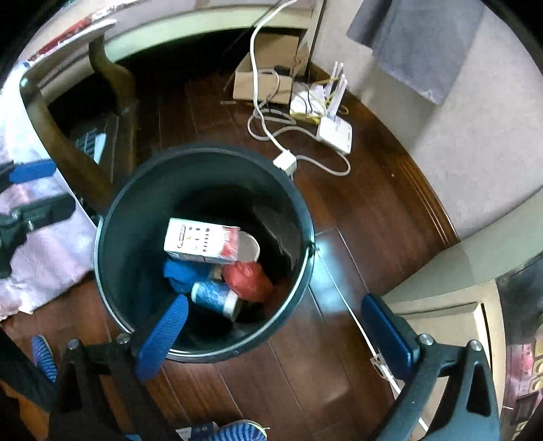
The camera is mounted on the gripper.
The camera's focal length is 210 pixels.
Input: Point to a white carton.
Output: (200, 241)
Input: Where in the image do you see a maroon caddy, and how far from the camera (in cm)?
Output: no maroon caddy visible
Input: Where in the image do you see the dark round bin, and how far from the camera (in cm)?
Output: (204, 163), 25.1cm
